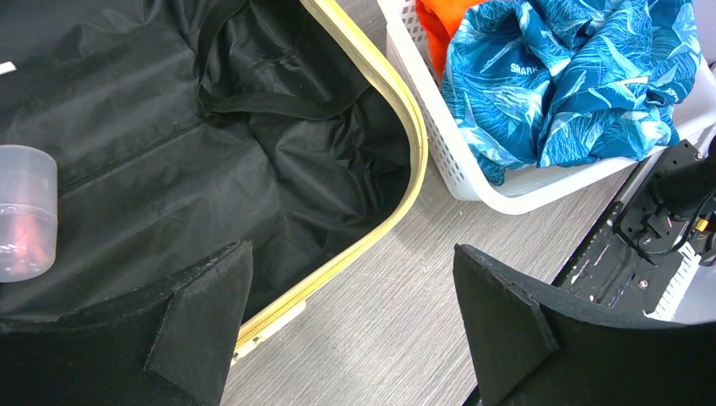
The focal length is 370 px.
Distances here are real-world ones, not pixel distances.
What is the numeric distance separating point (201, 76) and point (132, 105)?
0.070 meters

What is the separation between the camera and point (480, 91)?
0.332 meters

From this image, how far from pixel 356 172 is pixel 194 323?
0.909 ft

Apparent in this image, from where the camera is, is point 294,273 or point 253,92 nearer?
point 294,273

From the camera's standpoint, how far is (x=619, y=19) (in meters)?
0.323

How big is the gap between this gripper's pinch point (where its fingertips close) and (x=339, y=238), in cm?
18.4

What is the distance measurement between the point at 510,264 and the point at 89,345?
0.408 metres

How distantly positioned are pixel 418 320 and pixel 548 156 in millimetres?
194

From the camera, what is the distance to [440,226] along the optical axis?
1.303 ft

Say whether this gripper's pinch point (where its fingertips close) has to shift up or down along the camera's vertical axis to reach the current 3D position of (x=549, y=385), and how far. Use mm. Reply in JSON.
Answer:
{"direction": "down", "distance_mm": 20}

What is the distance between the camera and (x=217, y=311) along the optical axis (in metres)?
0.112

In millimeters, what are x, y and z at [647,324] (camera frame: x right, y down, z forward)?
(50, 20, 62)

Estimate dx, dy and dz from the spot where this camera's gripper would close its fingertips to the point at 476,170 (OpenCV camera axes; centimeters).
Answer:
(10.2, -4.7, 15.4)

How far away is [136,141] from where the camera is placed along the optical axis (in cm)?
34.2

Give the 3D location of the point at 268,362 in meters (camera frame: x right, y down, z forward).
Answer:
(-0.079, 0.140, 0.324)

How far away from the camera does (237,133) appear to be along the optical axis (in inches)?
14.12

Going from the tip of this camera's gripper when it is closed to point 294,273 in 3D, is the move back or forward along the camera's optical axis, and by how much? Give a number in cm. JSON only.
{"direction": "forward", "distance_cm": 16.2}

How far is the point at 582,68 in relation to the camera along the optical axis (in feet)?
0.987

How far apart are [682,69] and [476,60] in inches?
7.67

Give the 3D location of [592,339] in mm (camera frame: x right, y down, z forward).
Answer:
(40, 23, 61)

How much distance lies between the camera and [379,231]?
0.840 ft

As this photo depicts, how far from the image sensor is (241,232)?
0.332 m

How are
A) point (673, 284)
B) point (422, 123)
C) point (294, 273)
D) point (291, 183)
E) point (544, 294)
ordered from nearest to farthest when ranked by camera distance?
point (544, 294)
point (422, 123)
point (294, 273)
point (291, 183)
point (673, 284)

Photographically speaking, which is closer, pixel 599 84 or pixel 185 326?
pixel 185 326

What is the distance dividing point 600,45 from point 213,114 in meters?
0.357

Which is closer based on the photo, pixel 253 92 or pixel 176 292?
pixel 176 292

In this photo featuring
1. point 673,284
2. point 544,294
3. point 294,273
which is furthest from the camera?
point 673,284
